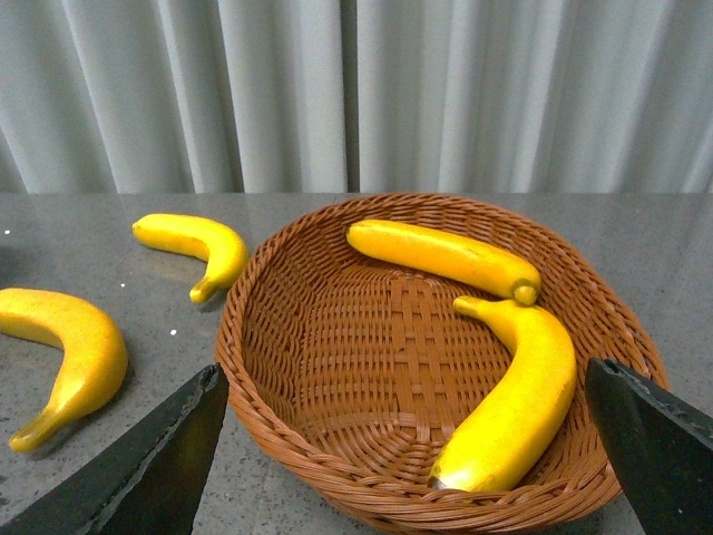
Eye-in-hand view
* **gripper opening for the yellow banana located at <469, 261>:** 0.039 m
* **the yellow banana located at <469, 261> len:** 0.173 m
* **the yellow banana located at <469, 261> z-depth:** 0.372 m
